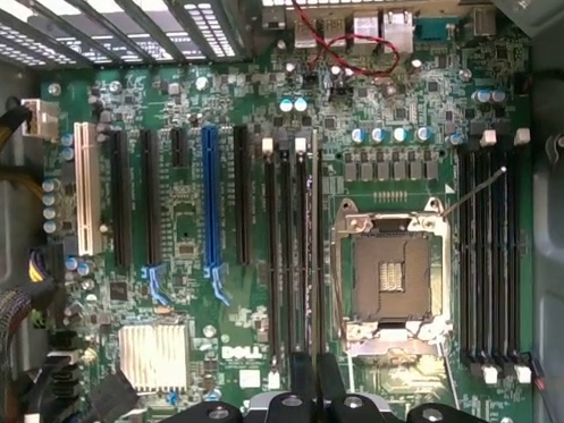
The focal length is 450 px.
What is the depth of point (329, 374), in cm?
12.2
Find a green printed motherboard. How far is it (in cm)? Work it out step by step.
Position in the image: (195, 176)
Opposite edges: (66, 253), (530, 234)
Apparent span = √((530 − 66)² + (253 − 234)²) = 464 px
Physical span ≈ 30.7 cm
Distance = focal length × physical span / apparent span = 450 × 30.7 / 464 = 29.8 cm
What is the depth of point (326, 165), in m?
0.294
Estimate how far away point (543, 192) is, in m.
0.280
